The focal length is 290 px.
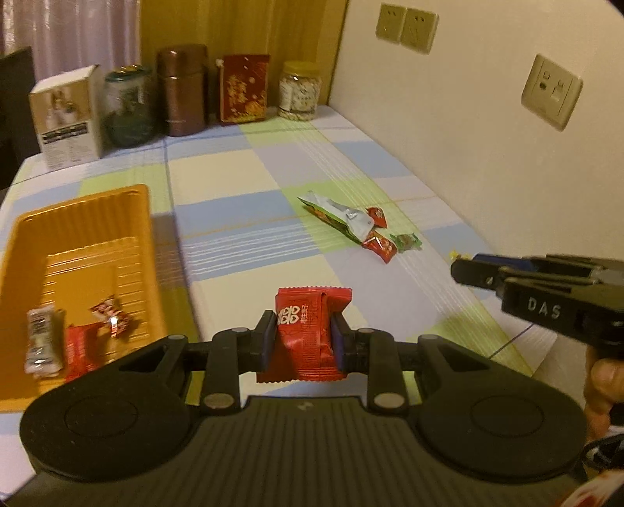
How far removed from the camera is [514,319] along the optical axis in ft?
1.100

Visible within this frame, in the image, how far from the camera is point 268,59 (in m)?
0.529

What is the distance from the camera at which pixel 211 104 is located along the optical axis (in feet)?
1.989

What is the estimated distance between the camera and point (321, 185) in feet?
1.602

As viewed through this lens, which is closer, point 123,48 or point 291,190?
point 291,190

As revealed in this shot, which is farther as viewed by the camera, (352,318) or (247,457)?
(352,318)

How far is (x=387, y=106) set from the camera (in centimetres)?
59.0

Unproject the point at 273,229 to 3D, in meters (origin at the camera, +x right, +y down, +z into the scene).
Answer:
(-0.041, -0.024, 0.399)

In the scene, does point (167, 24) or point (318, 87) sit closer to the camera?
point (167, 24)

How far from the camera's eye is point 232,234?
1.259ft

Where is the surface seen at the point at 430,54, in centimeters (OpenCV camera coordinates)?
(24.5, -37.0, 43.1)

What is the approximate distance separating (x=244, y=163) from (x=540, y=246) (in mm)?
529

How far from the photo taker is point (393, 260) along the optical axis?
0.388 meters

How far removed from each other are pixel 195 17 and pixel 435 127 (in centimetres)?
56.2

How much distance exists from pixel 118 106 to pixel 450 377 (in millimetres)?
640

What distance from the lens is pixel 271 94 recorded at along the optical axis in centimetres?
69.0

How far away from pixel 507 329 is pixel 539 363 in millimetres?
79
